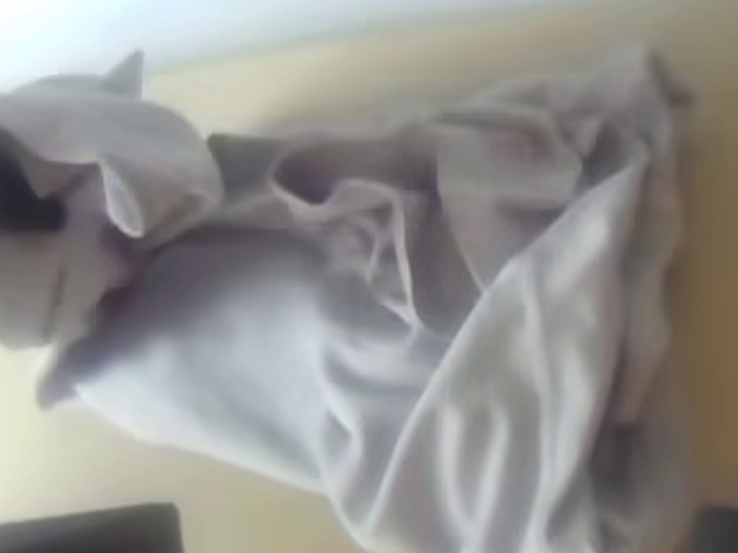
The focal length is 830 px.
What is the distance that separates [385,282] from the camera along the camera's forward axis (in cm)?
32.4

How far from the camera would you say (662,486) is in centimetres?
25.8

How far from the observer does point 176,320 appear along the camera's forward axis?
359 mm

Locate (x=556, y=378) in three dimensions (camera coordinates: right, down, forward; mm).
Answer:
(62, 34, 269)

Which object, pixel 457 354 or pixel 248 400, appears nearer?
pixel 457 354

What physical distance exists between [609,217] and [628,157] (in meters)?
0.05

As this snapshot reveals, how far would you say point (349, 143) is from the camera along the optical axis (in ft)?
1.15

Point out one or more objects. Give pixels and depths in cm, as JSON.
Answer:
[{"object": "grey shirt", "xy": [253, 342], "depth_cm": 34.5}]

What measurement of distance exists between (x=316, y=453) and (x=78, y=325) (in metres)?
0.13

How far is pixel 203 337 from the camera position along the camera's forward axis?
35.4 centimetres

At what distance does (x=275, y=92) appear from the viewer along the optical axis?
54.8cm

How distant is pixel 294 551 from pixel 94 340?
0.14 m

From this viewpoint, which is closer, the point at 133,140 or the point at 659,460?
the point at 659,460

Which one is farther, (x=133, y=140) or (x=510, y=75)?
(x=510, y=75)

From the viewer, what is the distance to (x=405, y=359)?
309 millimetres

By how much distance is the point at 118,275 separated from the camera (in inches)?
14.04

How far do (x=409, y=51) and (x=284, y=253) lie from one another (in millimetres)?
222

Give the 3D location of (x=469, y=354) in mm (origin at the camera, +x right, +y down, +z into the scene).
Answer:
(34, 26, 279)
